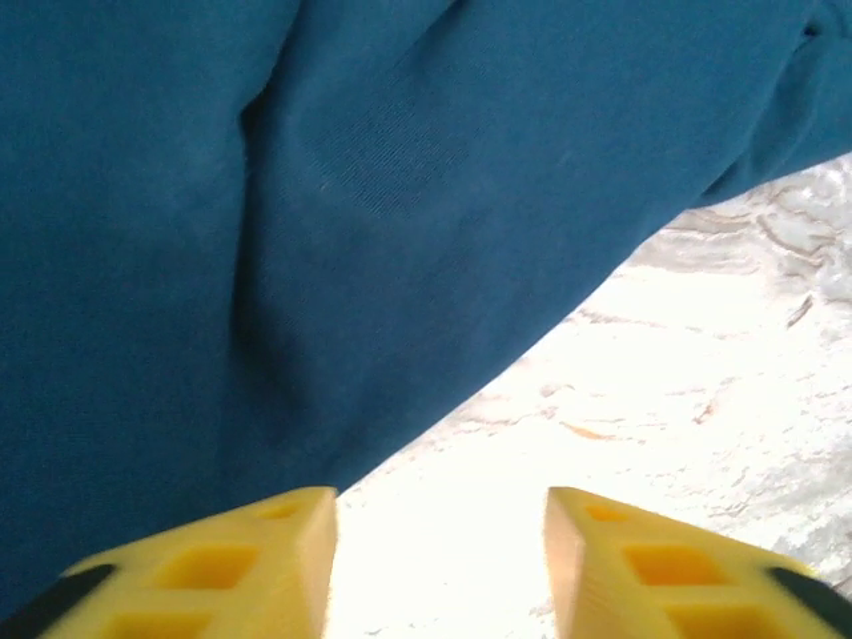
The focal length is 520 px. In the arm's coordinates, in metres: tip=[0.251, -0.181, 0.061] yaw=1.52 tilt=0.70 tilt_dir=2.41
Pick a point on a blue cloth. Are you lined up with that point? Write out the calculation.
Blue cloth: pixel (290, 220)
Where the gripper would land if lowered vertically: (361, 472)
Gap right in the image ≈ -0.021 m
Gap up in the image ≈ 0.058 m
Image right, in the arm's axes = (cos(yaw), sin(yaw)) = (cos(1.52), sin(1.52)) = (0.051, 0.999)
Image up, in the arm's axes = (-sin(yaw), cos(yaw)) = (-0.999, 0.051)
Move = gap right * image right + gap up * image up = -0.021 * (0.051, 0.999) + 0.058 * (-0.999, 0.051) = (-0.059, -0.018) m
Goal = tip + move = (0.251, -0.181) + (-0.059, -0.018) = (0.192, -0.199) m
Length of the move = sqrt((-0.059)^2 + (-0.018)^2) = 0.062 m
Lined up (within 0.02 m)? 0.062 >= 0.02, so no
